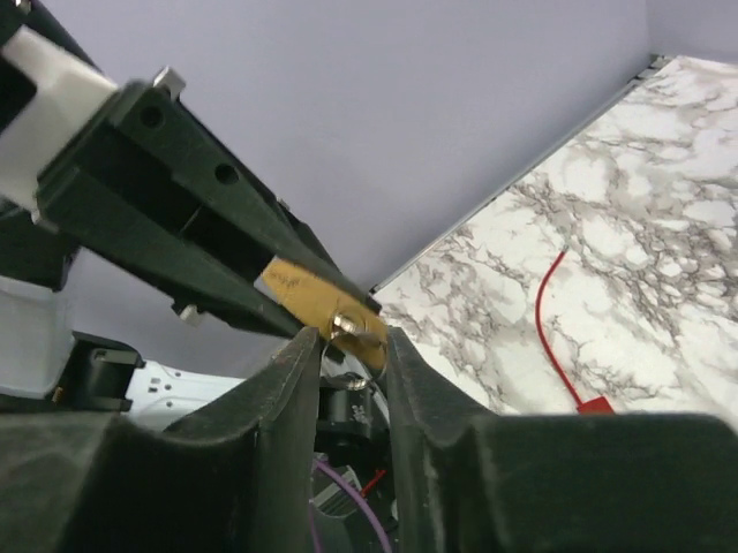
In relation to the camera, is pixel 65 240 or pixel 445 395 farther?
pixel 65 240

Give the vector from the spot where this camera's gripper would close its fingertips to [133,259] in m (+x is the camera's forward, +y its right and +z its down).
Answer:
(0.020, -0.084, -0.027)

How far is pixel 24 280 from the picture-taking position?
0.284 metres

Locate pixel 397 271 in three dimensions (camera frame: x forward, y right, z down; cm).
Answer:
(78.9, 4.4, -1.3)

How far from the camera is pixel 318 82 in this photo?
23.64 inches

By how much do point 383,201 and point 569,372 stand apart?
38.3cm

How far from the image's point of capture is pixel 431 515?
5.8 cm

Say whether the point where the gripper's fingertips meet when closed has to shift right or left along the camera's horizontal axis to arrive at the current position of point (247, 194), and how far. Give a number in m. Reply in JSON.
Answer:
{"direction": "left", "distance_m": 0.044}

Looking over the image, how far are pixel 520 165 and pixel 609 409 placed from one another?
0.491 metres

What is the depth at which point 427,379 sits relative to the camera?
99 millimetres

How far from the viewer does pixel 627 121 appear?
72.9cm

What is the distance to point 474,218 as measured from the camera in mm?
769

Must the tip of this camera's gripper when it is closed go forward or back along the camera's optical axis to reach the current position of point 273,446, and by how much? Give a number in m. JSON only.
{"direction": "back", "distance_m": 0.073}

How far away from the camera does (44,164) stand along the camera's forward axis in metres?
0.170

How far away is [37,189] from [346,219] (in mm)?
578

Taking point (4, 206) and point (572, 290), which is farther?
point (572, 290)

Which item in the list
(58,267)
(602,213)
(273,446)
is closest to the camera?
(273,446)

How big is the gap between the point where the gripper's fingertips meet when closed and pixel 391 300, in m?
0.603

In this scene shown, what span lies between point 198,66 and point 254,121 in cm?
9.1

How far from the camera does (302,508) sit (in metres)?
0.105

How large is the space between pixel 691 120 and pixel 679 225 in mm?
206

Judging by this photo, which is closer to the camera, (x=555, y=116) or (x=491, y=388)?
(x=491, y=388)

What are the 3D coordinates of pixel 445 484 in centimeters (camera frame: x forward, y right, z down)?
(4.9, 0.8, 2.3)

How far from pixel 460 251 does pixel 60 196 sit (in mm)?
636

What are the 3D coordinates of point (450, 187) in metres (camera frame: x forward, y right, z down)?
(0.784, 0.135, -0.159)

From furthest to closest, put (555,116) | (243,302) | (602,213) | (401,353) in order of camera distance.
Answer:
1. (555,116)
2. (602,213)
3. (243,302)
4. (401,353)

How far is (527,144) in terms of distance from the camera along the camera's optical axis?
807 millimetres
